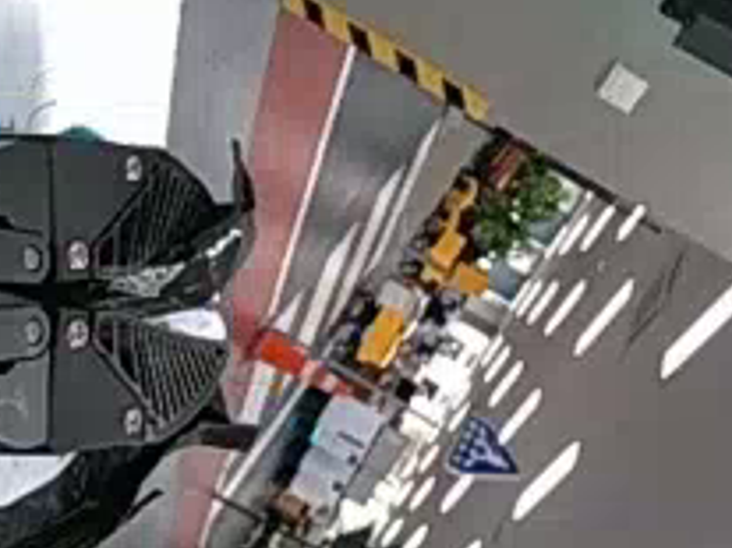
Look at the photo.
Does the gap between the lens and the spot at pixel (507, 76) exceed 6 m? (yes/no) no
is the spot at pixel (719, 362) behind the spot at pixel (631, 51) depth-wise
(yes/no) yes
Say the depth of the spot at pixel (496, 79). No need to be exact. 2.5 m
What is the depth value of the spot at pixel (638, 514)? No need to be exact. 4.2 m
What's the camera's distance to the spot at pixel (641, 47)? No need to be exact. 2.2 m
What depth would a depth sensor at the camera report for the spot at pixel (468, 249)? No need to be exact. 10.5 m
